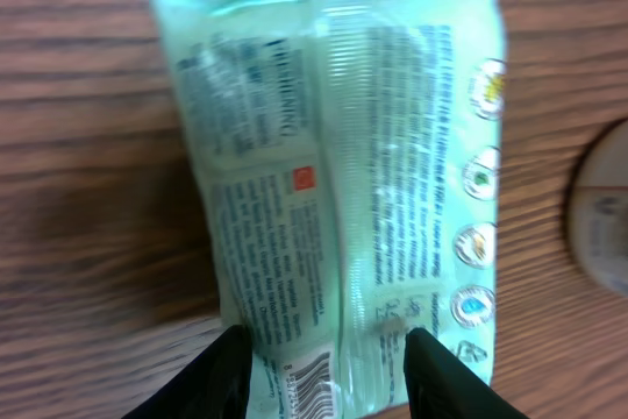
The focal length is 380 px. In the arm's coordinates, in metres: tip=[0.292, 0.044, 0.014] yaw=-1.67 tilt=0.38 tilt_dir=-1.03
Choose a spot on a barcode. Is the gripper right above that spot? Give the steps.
Barcode: at (313, 385)
Going straight down, the gripper lands at: (323, 333)
Offset right in the picture ≈ -0.003 m
Offset up in the picture ≈ -0.015 m
Picture right, in the arm's axes = (cos(yaw), sin(yaw)) = (cos(-1.67), sin(-1.67)) = (-0.099, -0.995)
Picture up, in the arm's axes = (-sin(yaw), cos(yaw)) = (0.995, -0.099)
Move = offset right * picture right + offset up * picture up = -0.003 * (-0.099, -0.995) + (-0.015) * (0.995, -0.099) = (-0.015, 0.004) m
New position = tip + move = (0.292, 0.044) + (-0.015, 0.004) = (0.277, 0.048) m
Length of the move = sqrt((-0.015)^2 + 0.004^2) = 0.016 m
Lined up (within 0.02 m)? 0.016 < 0.02, so yes
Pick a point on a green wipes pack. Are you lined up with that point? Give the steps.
Green wipes pack: at (341, 91)
Going straight down, the gripper lands at: (323, 333)
Offset right in the picture ≈ 0.005 m
Offset up in the picture ≈ 0.063 m
Picture right, in the arm's axes = (cos(yaw), sin(yaw)) = (cos(-1.67), sin(-1.67)) = (-0.099, -0.995)
Picture up, in the arm's axes = (-sin(yaw), cos(yaw)) = (0.995, -0.099)
Move = offset right * picture right + offset up * picture up = 0.005 * (-0.099, -0.995) + 0.063 * (0.995, -0.099) = (0.062, -0.011) m
New position = tip + move = (0.292, 0.044) + (0.062, -0.011) = (0.354, 0.033) m
Length of the move = sqrt(0.062^2 + (-0.011)^2) = 0.063 m
Lined up (within 0.02 m)? 0.063 >= 0.02, so no
